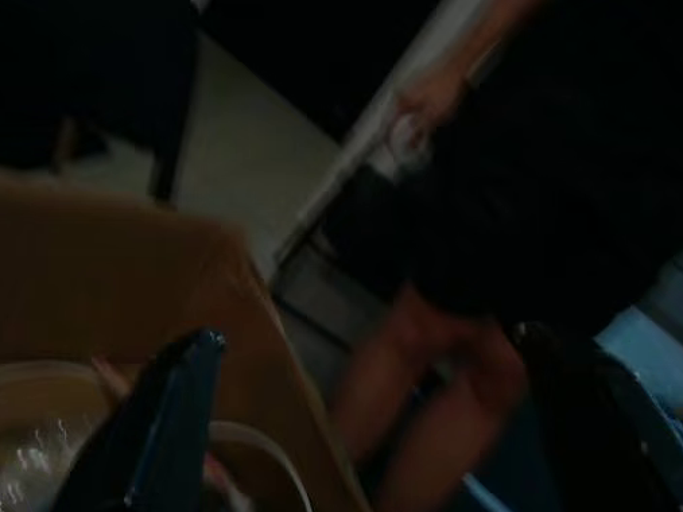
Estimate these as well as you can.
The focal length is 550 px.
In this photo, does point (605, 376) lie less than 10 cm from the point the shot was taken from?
Yes.
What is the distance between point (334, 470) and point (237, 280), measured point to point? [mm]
159 mm.
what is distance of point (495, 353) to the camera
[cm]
83.7 cm.
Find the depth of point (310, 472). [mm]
358 mm.
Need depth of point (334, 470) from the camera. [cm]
34.5 cm.
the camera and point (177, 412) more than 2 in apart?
Yes.
